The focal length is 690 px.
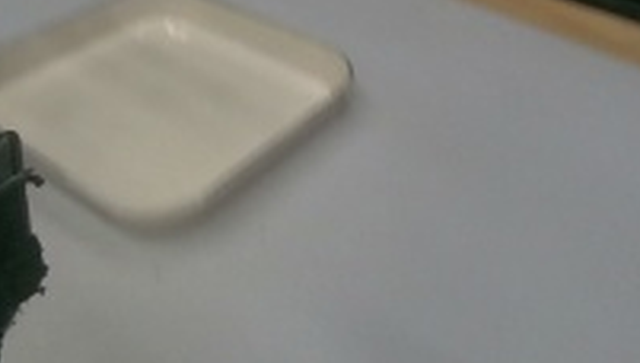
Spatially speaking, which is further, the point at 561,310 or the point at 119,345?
the point at 561,310

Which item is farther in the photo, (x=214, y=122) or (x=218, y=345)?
(x=214, y=122)

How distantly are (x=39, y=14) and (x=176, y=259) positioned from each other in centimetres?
21.4

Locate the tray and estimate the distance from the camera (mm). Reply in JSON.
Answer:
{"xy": [157, 97], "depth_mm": 335}

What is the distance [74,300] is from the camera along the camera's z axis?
0.797ft

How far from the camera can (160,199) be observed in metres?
0.281

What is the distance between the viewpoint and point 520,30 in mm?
421

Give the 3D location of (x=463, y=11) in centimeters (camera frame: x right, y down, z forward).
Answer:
(9.1, -10.9, 43.6)

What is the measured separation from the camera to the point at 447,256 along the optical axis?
0.894 ft

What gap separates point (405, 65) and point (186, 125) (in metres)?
0.130

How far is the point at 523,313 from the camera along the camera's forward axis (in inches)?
10.04

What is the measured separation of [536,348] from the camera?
0.800 feet

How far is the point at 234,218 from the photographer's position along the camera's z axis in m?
0.279

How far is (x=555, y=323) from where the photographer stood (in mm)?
253

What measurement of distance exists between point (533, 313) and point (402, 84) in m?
0.150

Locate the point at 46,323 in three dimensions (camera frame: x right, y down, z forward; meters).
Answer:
(-0.093, 0.048, 0.235)

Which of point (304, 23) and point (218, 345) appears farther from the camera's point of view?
point (304, 23)

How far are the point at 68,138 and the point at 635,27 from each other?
1.245 feet
